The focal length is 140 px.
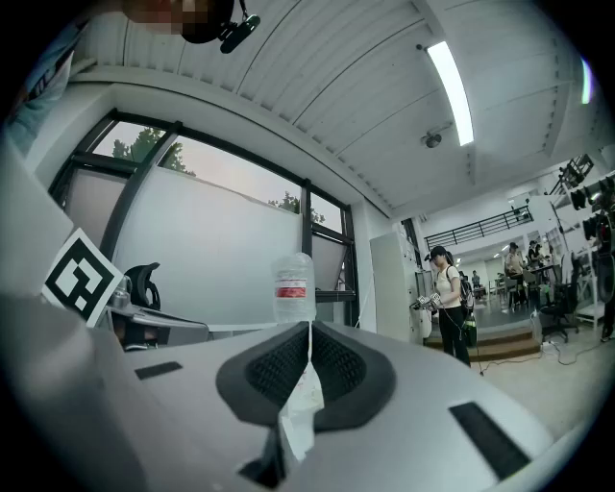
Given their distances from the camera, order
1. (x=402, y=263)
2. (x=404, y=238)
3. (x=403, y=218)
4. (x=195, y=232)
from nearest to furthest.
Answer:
(x=195, y=232)
(x=402, y=263)
(x=404, y=238)
(x=403, y=218)

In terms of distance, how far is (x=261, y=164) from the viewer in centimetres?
157.1

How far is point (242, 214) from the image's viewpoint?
130.8 cm

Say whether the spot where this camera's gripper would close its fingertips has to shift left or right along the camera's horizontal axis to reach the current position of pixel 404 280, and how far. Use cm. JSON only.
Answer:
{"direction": "right", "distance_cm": 111.5}

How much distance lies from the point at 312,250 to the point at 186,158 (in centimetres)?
172.1

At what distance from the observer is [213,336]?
0.922 m

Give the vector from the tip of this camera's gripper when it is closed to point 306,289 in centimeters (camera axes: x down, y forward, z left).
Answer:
(18.4, 71.0, 1.4)

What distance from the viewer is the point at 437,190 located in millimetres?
2209

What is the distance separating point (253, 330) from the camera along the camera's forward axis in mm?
1115

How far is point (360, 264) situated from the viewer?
6.712 feet

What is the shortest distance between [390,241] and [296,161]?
1.592 m

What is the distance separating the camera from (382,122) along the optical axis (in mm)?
1292

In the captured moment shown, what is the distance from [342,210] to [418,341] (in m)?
2.341

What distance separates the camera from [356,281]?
202.2 centimetres

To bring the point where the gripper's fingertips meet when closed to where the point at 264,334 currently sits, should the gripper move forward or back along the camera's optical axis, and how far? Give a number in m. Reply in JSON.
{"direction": "back", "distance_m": 0.023}

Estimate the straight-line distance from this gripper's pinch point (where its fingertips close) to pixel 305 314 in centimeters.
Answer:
73.9

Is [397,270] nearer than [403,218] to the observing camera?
Yes

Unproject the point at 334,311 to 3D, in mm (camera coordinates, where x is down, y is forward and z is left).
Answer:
(881, 1911, -352)

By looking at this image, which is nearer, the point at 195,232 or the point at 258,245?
the point at 195,232

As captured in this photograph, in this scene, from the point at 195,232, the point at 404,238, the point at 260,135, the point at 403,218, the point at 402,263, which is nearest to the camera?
the point at 195,232

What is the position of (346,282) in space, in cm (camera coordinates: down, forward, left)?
(49.8, 209.8, -54.9)

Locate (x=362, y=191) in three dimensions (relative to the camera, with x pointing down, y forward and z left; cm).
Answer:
(-95.3, 224.5, -88.5)

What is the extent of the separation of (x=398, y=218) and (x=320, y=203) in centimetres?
194.0

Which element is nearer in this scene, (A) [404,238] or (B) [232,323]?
(B) [232,323]

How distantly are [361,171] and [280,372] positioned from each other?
2.550 m

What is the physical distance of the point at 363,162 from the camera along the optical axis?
1920 mm

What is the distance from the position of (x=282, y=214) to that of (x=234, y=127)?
1.111 metres
